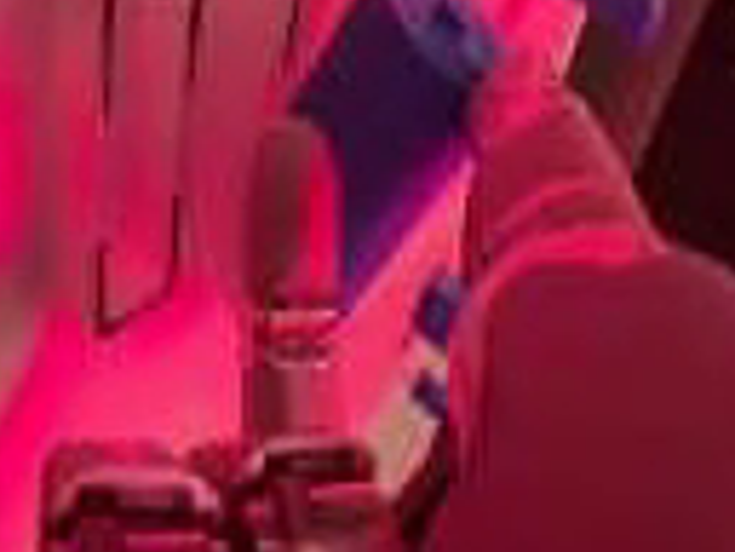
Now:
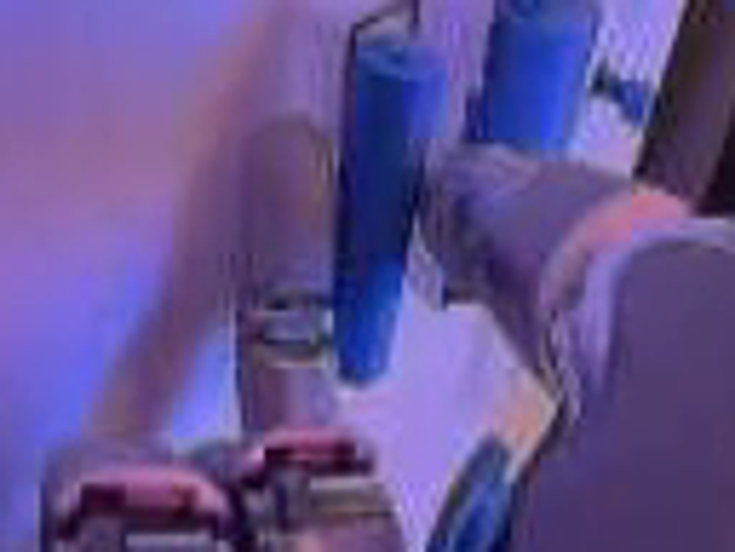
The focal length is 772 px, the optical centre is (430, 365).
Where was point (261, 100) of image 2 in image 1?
[34, 64]
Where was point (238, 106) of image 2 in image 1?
[4, 67]
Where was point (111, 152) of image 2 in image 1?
out of view
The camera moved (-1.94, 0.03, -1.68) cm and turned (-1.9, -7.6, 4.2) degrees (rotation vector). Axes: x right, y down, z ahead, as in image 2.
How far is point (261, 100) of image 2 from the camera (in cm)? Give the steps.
Same point in image 1: (34, 64)
Lens distortion: too large to triangulate
Estimated depth: about 12.8 cm
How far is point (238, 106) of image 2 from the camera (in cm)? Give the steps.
Same point in image 1: (4, 67)
Lens distortion: too large to triangulate
Estimated depth: about 12.4 cm
